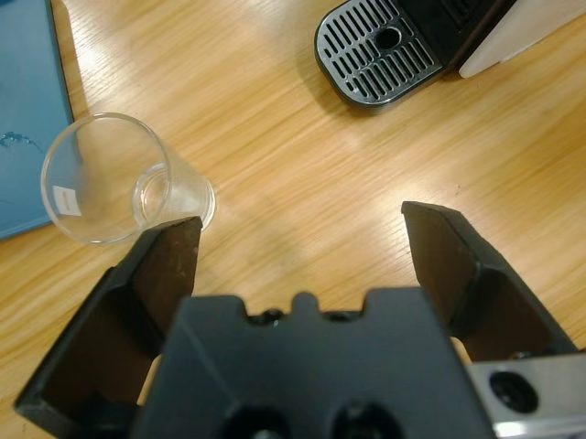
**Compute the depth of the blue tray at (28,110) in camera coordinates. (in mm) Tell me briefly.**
The range from the camera to the blue tray at (28,110) is 230 millimeters.

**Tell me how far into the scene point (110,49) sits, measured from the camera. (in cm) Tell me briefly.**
Seen from the camera, point (110,49) lies at a depth of 23.3 centimeters.

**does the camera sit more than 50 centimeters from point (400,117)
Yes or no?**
no

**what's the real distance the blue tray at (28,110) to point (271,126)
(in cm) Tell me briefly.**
The Euclidean distance from the blue tray at (28,110) to point (271,126) measures 21.4 centimeters.

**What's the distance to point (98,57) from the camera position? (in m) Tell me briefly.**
In camera coordinates, point (98,57) has a depth of 0.233 meters.

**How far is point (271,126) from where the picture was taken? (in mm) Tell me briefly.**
Point (271,126) lies at roughly 228 millimeters from the camera.

